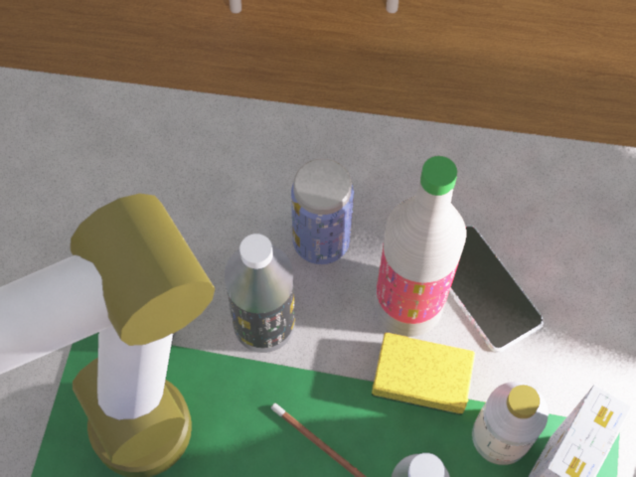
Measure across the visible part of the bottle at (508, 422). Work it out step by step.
Physical size ≈ 5.8 cm
Edges: (484, 404), (534, 441)
Apparent size = sqrt((534 - 484)^2 + (441 - 404)^2) = 62 px
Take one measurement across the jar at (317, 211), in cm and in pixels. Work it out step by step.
Physical size ≈ 6.1 cm
Edges: (292, 211), (351, 211)
Apparent size = 351 - 292 = 59 px
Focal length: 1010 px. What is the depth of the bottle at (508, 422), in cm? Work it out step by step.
Distance = focal length * physical size / apparent size = 1010 * 5.8 / 62 = 94.5 cm
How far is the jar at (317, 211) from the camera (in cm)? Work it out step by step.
Distance = focal length * physical size / apparent size = 1010 * 6.1 / 59 = 104.4 cm
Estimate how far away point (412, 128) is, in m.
1.24
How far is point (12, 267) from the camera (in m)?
1.15
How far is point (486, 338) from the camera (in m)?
1.11
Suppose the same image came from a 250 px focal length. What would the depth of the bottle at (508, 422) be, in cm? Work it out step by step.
Distance = focal length * physical size / apparent size = 250 * 5.8 / 62 = 23.4 cm
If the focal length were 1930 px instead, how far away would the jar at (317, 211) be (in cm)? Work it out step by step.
Distance = focal length * physical size / apparent size = 1930 * 6.1 / 59 = 199.5 cm
